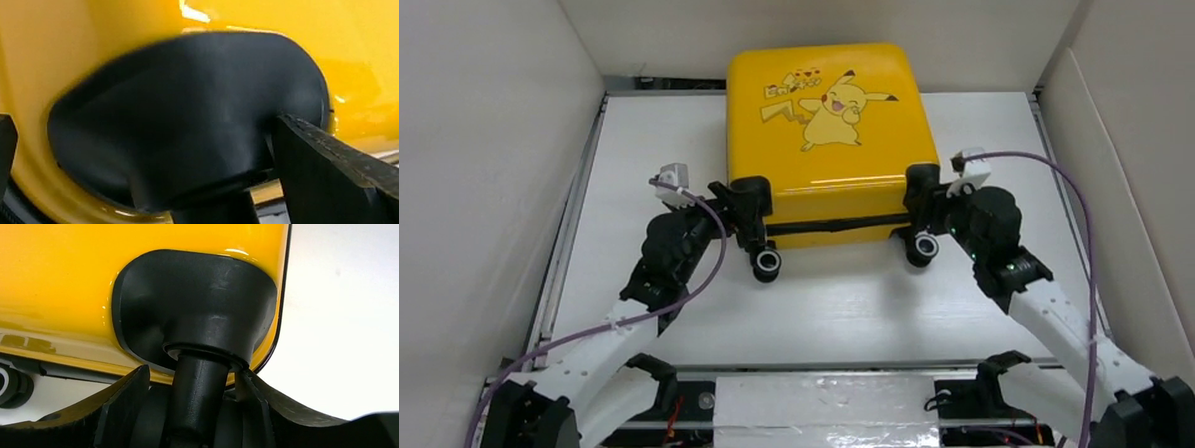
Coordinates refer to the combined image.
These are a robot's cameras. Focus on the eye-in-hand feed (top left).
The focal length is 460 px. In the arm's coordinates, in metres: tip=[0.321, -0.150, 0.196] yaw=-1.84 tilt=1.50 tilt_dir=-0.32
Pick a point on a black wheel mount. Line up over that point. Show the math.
Black wheel mount: pixel (186, 113)
Where the gripper would land: (139, 121)
Error right in the picture ≈ 0.000 m
Error up in the picture ≈ -0.008 m
Picture right, in the arm's axes = (cos(yaw), sin(yaw)) = (cos(-1.84), sin(-1.84)) = (-0.266, -0.964)
Picture up, in the arm's axes = (-sin(yaw), cos(yaw)) = (0.964, -0.266)
Move = error right × picture right + error up × picture up = 0.000 × (-0.266, -0.964) + (-0.008) × (0.964, -0.266) = (-0.008, 0.002) m
Goal = tip + move = (0.321, -0.150) + (-0.008, 0.002) = (0.313, -0.148) m
Length of the move = √((-0.008)² + 0.002²) = 0.008 m
Lined up to begin with (within 0.02 m)? 0.008 < 0.02, so yes
